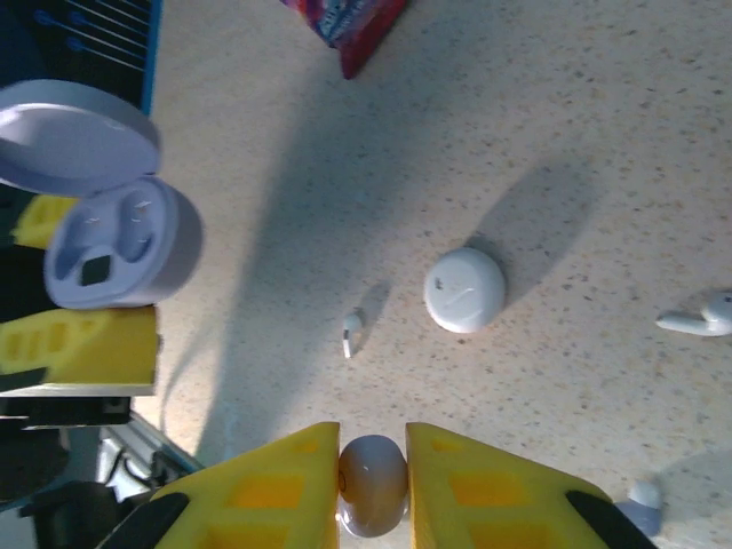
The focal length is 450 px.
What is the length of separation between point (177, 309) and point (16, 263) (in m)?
0.375

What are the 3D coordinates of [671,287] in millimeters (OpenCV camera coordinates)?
(139, 4, 202)

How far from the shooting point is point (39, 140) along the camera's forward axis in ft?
0.416

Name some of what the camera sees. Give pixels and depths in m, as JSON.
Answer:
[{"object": "white earbud", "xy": [351, 332], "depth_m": 0.326}, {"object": "lilac earbud", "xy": [641, 498], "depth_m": 0.203}, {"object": "open case", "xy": [114, 240], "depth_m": 0.135}]

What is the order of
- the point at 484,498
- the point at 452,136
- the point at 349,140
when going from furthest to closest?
the point at 349,140 → the point at 452,136 → the point at 484,498

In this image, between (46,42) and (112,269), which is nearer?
(112,269)

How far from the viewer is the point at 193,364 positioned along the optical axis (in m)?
0.510

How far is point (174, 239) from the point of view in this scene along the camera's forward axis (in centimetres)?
12.7

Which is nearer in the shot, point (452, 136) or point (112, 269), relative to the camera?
point (112, 269)

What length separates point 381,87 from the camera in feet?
1.103

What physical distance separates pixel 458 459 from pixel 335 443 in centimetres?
2.2

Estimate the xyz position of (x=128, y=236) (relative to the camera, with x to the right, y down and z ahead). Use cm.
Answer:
(-7.2, -1.3, 13.5)

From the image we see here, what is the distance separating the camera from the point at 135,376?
0.512ft

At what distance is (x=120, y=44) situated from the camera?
26.85 inches

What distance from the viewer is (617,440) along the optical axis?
0.699 ft

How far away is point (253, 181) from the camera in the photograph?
0.450 metres

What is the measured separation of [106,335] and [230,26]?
48.2 centimetres

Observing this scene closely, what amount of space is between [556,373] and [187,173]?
49.1 centimetres
